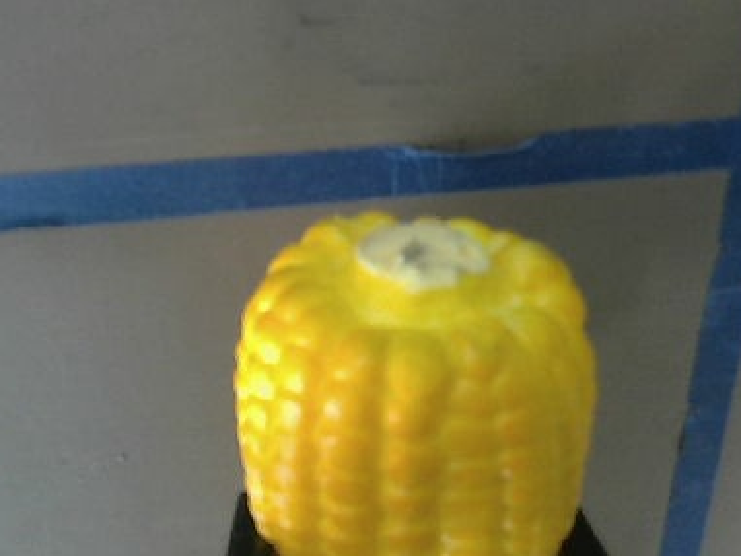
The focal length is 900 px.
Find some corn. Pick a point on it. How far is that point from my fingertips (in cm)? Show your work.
Where the fingertips would meet: pixel (401, 541), depth ≈ 16.0 cm
Corn: pixel (415, 356), depth ≈ 11.3 cm
Ahead = object depth - fingertip depth = 11.3 - 16.0 = -4.7 cm
Right of the fingertips ≈ -0.2 cm
Down from the fingertips ≈ -4.1 cm
Straight-line distance = √(ahead² + right² + down²) = √((-4.7)² + (-0.2)² + (-4.1)²) = 6.2 cm
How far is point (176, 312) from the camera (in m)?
0.158
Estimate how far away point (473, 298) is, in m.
0.119
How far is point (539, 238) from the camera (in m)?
0.162
